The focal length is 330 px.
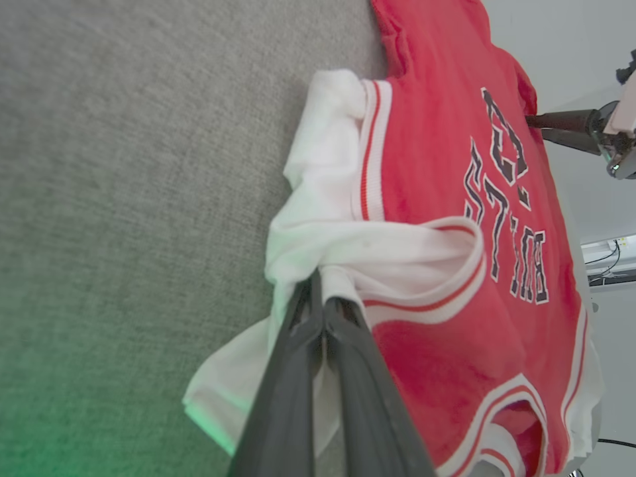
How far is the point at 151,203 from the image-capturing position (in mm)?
83

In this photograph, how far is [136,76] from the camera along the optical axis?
84 mm

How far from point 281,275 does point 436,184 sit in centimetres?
9.1

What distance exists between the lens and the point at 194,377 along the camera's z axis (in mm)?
86

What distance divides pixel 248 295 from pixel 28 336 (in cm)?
5.0

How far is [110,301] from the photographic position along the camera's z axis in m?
0.076

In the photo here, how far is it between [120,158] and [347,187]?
0.221 feet

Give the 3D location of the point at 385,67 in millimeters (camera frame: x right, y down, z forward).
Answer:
(33, -84, 156)

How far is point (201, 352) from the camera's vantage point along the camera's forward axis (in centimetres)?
8.8

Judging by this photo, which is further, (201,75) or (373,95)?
(373,95)

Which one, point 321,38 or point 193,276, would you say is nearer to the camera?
point 193,276

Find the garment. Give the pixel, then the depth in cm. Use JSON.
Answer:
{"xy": [431, 199], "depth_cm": 13.9}

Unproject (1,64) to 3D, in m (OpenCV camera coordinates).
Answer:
(-0.069, -0.038, 0.068)

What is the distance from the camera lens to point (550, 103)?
0.657m

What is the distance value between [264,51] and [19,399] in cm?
11.5

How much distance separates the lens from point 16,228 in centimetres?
6.7

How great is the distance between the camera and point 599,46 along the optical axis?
53.0cm
